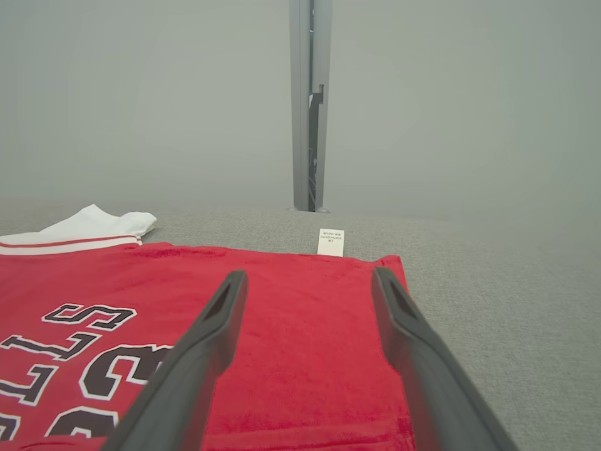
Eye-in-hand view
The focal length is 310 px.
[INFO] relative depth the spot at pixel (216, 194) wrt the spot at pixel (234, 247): 40 centimetres
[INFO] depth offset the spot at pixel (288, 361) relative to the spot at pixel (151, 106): -46 centimetres
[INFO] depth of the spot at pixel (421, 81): 57 centimetres
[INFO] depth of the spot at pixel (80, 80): 65 centimetres
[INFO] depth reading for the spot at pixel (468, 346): 21 centimetres
